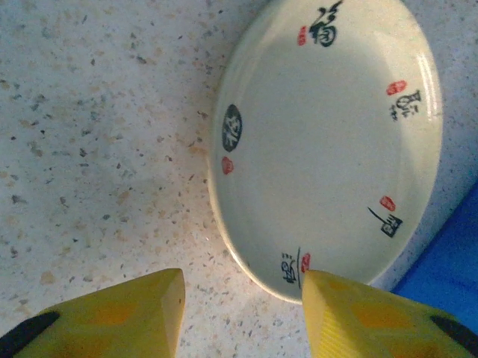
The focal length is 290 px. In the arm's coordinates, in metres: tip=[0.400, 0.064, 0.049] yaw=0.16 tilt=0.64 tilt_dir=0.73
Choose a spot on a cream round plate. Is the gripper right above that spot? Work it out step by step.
Cream round plate: pixel (324, 158)
Where the gripper would land: (197, 248)
Offset right in the picture: about 0.071 m
Offset up in the picture: about 0.035 m
Picture right, in the arm's axes = (cos(yaw), sin(yaw)) = (cos(0.16), sin(0.16)) = (0.987, 0.159)
Picture up, in the arm's axes = (-sin(yaw), cos(yaw)) = (-0.159, 0.987)
Move = offset right * picture right + offset up * picture up = 0.071 * (0.987, 0.159) + 0.035 * (-0.159, 0.987) = (0.065, 0.046) m
Goal = tip + move = (0.400, 0.064) + (0.065, 0.046) = (0.465, 0.110) m
Length of the move = sqrt(0.065^2 + 0.046^2) = 0.080 m
Lined up (within 0.02 m)? 0.080 >= 0.02, so no
